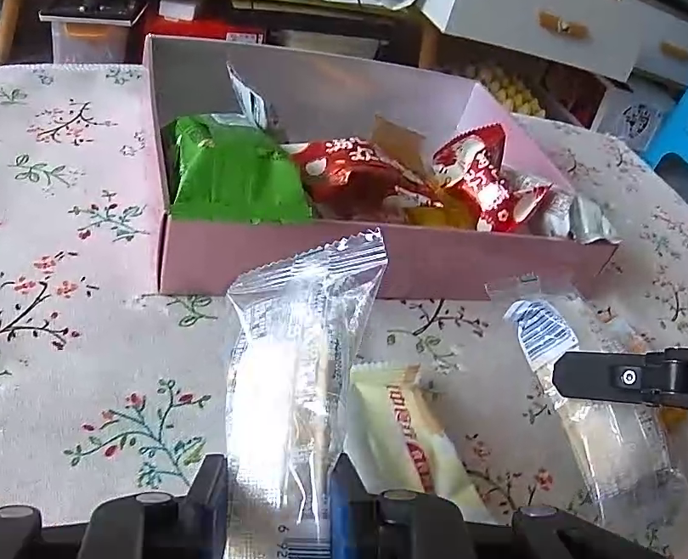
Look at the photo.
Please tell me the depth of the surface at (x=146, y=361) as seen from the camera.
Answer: 23.5 cm.
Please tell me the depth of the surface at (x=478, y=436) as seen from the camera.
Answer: 25.7 cm.
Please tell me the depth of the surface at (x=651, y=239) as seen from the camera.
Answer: 44.6 cm.
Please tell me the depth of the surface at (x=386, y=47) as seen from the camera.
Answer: 128.0 cm.
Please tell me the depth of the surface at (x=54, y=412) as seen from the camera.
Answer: 20.6 cm.
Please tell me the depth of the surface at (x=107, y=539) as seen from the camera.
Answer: 8.0 cm.
